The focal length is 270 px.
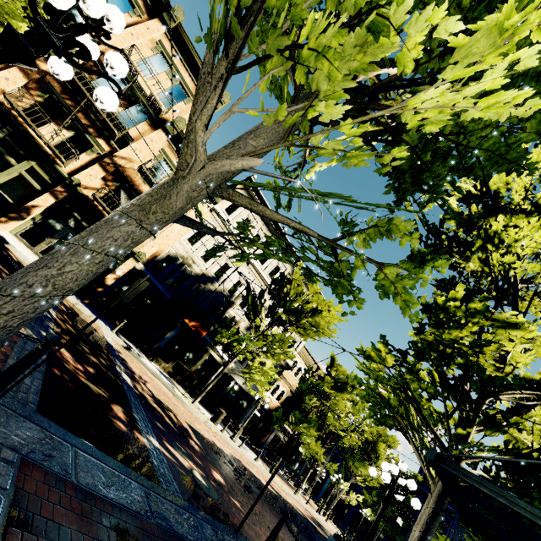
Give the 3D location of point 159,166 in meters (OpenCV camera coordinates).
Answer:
(-7.13, -6.69, 17.34)

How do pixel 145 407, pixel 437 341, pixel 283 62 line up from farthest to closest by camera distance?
pixel 145 407 → pixel 437 341 → pixel 283 62

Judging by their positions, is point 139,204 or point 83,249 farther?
point 139,204

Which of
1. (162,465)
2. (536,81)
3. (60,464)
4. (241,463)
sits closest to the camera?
(536,81)

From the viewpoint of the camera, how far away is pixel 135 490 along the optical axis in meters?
3.70

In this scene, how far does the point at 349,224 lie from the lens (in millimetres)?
2631

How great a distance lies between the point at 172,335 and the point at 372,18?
20.1m

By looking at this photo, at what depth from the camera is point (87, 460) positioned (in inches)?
134

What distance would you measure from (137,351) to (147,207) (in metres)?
17.0

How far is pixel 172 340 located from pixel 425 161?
19.1m

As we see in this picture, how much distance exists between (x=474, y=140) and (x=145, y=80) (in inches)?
765

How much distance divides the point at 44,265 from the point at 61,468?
8.31 feet

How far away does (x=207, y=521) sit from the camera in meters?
4.65

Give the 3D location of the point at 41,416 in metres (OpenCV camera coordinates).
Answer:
(-2.85, 1.82, 3.37)

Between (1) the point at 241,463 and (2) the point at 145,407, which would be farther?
(1) the point at 241,463

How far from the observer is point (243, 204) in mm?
2539

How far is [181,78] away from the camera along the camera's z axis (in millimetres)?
17453

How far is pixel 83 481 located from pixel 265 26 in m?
5.54

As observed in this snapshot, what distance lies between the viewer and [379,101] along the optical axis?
12.3ft

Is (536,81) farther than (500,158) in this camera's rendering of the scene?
No

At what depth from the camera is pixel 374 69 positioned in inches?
43.4

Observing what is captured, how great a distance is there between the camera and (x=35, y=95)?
13.6 meters

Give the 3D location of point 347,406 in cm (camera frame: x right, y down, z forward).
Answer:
(658, 1167, 2327)
